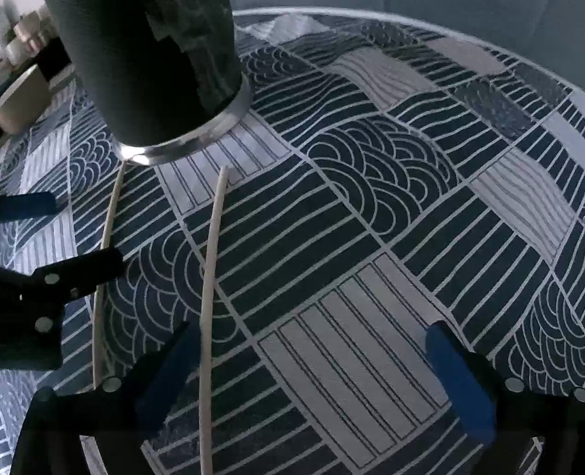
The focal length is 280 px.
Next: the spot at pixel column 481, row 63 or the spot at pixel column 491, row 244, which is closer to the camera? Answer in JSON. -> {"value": "spot at pixel column 491, row 244"}
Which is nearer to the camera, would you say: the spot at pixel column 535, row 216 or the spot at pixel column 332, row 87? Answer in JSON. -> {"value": "spot at pixel column 535, row 216"}
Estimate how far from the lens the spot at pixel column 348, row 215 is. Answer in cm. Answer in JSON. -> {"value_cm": 13.8}
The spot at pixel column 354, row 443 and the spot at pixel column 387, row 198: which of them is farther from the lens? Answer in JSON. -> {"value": "spot at pixel column 387, row 198"}
